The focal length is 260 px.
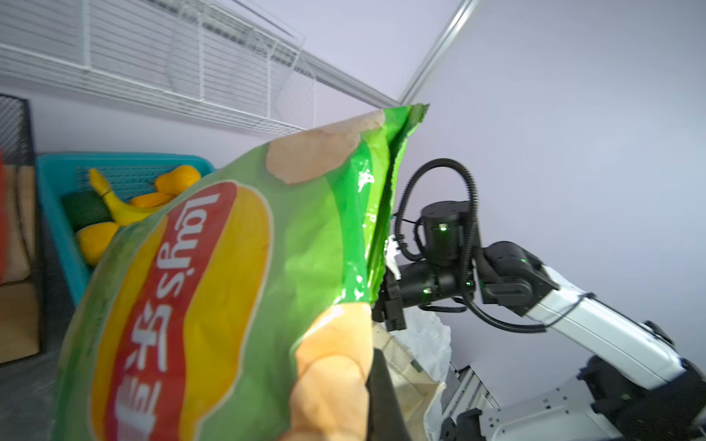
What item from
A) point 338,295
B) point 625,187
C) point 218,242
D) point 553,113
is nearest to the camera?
point 338,295

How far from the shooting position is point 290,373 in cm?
6.2

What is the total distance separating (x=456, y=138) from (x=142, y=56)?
773 millimetres

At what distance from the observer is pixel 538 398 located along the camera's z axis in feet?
1.400

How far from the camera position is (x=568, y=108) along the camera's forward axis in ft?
2.091

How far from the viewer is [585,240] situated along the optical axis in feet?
2.068

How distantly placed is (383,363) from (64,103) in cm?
63.6

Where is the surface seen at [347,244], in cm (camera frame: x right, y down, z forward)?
(-0.1, 0.6, 7.2)

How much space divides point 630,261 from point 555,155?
0.927 feet

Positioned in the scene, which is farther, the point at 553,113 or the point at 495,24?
the point at 495,24

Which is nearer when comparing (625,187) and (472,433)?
(472,433)

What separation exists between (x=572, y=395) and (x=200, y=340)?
21.35 inches

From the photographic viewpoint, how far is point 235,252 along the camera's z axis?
0.085 meters

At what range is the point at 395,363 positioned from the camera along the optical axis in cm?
36.7

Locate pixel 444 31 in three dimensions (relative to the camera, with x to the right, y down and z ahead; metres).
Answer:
(0.277, -0.540, 0.782)

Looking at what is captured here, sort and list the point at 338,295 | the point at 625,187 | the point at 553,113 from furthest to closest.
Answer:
the point at 553,113, the point at 625,187, the point at 338,295

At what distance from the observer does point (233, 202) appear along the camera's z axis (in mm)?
97

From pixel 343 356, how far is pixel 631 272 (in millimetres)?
830

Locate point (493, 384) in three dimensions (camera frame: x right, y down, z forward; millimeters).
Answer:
(423, 462, 770)

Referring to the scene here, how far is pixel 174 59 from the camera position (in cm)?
46.2

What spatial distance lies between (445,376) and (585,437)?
361 millimetres

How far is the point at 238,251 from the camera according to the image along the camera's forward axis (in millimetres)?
84

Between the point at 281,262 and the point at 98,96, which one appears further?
the point at 98,96
